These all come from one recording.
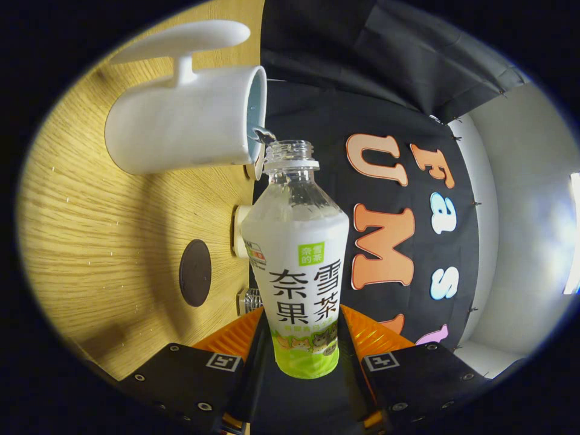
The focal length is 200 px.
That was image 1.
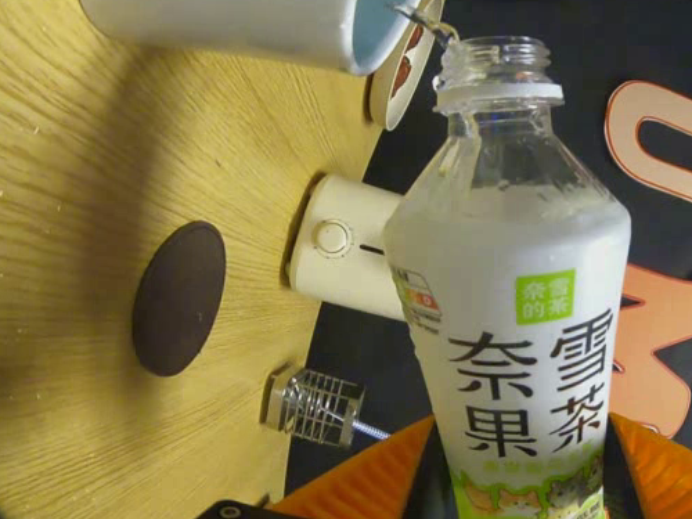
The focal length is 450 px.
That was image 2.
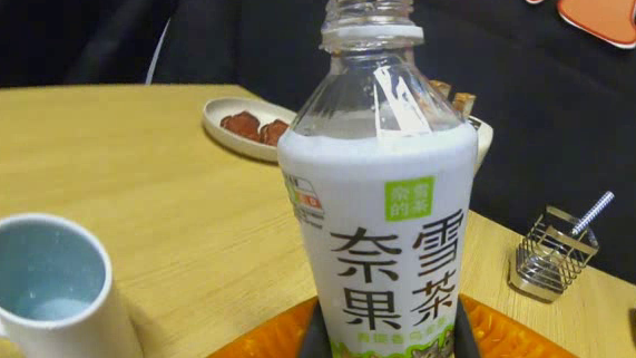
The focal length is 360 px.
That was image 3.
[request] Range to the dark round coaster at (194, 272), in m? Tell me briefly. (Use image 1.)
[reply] 0.207 meters, roughly.
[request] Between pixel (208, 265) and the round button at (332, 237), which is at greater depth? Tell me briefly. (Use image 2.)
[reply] The round button at (332, 237), I'd say.
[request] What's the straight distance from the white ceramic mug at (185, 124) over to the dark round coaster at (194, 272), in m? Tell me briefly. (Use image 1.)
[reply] I'd say 0.195 meters.
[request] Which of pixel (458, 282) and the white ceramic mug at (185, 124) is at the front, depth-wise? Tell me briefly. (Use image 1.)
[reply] Pretty sure it's the white ceramic mug at (185, 124).
